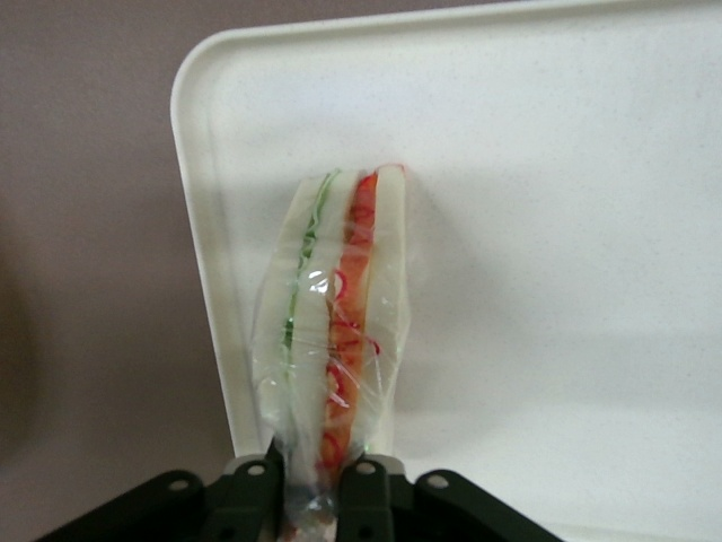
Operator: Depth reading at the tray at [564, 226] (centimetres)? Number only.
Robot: 18.4
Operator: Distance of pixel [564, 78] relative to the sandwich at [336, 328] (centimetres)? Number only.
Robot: 12.8
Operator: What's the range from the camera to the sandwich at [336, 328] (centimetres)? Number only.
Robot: 13.4
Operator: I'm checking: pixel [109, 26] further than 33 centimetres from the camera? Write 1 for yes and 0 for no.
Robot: 0
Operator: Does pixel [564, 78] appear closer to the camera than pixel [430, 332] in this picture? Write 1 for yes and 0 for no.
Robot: 1
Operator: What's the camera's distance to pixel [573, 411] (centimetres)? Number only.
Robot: 21.2
